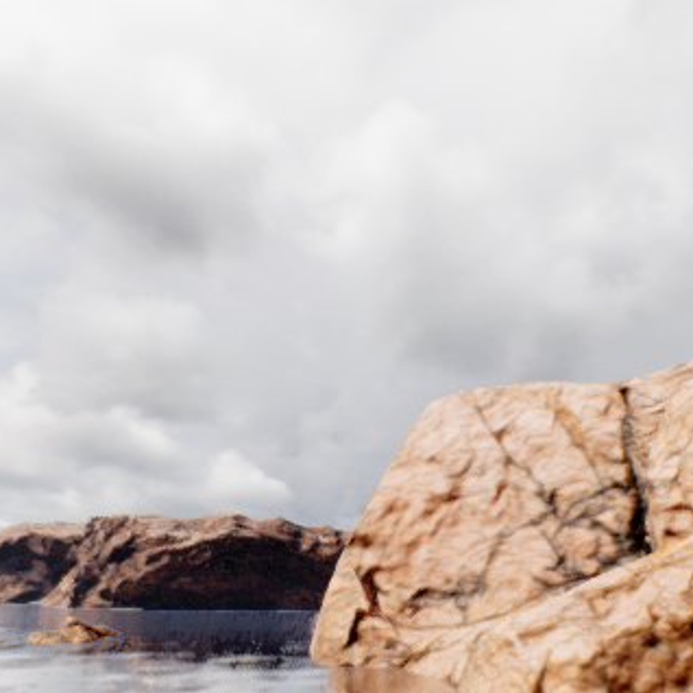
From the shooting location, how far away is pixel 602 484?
6232 centimetres

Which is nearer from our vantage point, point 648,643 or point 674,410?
point 648,643

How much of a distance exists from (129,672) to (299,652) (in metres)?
17.1

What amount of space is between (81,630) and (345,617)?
95.9 ft

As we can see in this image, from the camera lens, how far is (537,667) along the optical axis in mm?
37898

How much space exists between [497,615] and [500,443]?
1896 centimetres

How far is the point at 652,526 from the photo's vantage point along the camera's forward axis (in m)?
51.1

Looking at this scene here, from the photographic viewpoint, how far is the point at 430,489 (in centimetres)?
7009

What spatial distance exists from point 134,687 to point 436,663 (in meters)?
21.9

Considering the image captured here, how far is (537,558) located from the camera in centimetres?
6051

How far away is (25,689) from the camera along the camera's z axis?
41.4 metres

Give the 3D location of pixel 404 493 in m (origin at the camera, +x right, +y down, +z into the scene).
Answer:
(5.95, 15.71, 70.18)

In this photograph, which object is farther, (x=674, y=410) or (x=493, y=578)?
(x=493, y=578)

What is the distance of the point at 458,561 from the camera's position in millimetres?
63856

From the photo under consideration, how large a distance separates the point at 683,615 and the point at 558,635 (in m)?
6.83

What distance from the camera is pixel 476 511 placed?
220ft

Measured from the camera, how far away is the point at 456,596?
61.7 meters

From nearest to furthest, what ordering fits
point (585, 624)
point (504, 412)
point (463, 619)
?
point (585, 624)
point (463, 619)
point (504, 412)

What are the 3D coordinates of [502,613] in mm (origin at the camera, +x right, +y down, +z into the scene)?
(13533, 23528, 57679)

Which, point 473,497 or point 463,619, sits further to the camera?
point 473,497

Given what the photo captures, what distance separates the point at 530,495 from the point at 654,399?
46.4 ft

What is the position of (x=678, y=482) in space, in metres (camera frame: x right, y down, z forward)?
(24.03, 10.29, 49.71)

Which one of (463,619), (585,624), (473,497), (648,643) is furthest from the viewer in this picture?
(473,497)
